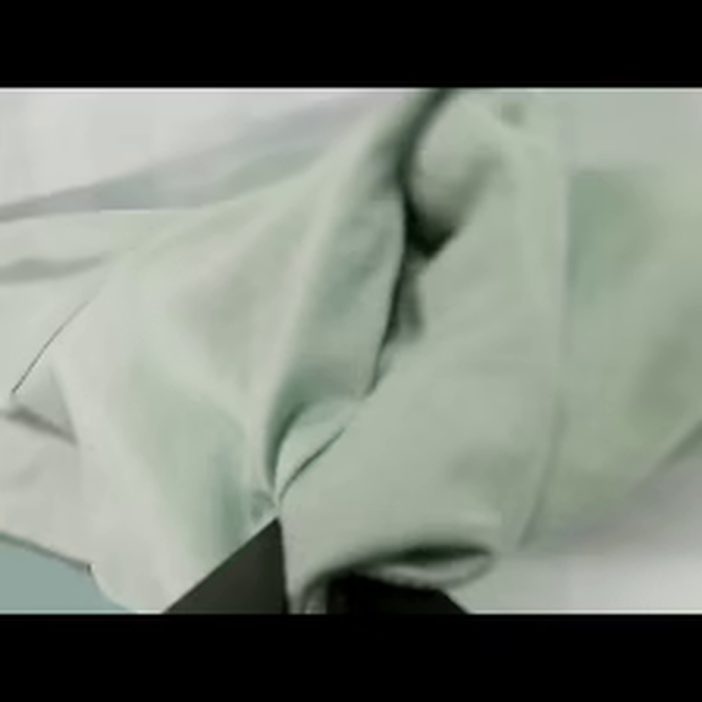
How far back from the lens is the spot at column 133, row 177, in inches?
10.9 in.

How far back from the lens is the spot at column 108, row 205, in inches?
11.3 in.

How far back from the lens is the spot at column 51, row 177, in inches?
12.1 in.

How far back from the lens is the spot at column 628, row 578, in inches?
7.5 in.

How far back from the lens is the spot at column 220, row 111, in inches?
9.7 in.

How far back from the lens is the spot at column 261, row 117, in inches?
9.3 in.

